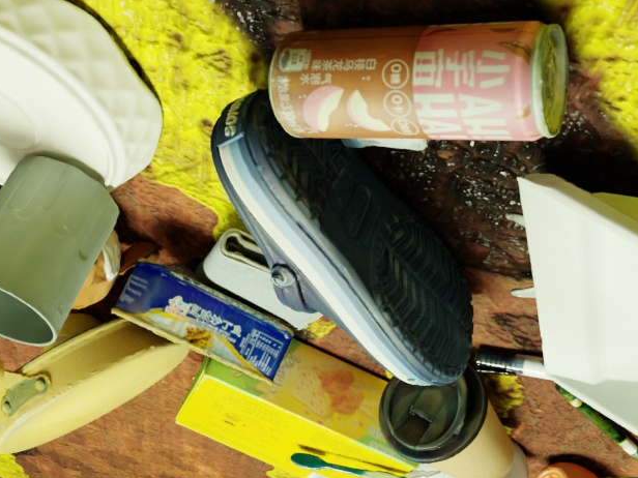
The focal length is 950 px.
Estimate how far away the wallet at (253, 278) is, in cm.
72.8
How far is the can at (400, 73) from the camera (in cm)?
48.8
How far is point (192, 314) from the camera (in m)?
0.742
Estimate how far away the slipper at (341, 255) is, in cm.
61.2
